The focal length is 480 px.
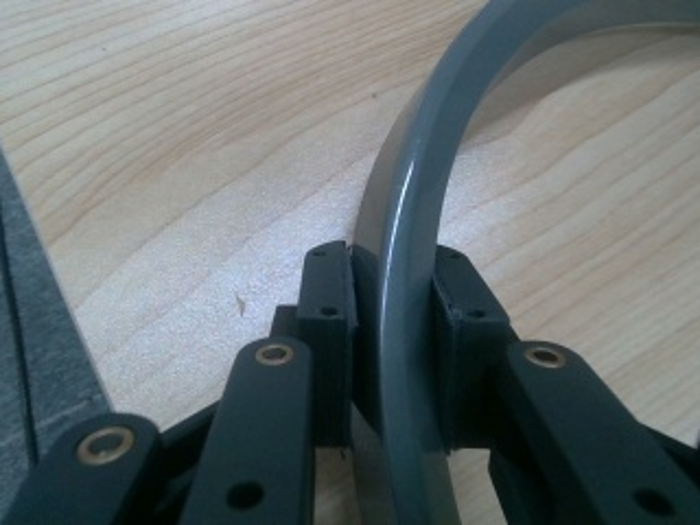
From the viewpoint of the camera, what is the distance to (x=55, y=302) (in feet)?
2.393

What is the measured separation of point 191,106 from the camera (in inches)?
5.13

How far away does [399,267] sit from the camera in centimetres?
8.4

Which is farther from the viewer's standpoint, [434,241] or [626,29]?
[626,29]

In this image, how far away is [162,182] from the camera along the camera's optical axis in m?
0.121

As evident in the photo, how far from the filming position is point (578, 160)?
0.467 ft

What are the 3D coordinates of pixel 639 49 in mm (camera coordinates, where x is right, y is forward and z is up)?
(98, 162, 73)

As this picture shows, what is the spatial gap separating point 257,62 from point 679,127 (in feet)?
0.439

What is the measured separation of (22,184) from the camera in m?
0.116

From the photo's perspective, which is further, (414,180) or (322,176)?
(322,176)

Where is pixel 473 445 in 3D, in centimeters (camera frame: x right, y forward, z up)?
(2.0, 7.8, -3.0)

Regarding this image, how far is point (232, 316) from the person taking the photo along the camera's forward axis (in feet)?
0.368

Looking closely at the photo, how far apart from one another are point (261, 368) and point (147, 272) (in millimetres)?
59

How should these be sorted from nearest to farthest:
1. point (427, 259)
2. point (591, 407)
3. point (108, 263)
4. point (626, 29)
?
1. point (591, 407)
2. point (427, 259)
3. point (108, 263)
4. point (626, 29)

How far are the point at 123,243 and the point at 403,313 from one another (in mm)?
74

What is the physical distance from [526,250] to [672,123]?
2.86 inches

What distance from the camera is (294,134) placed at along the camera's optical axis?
13.2cm

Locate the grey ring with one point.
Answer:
(401, 206)
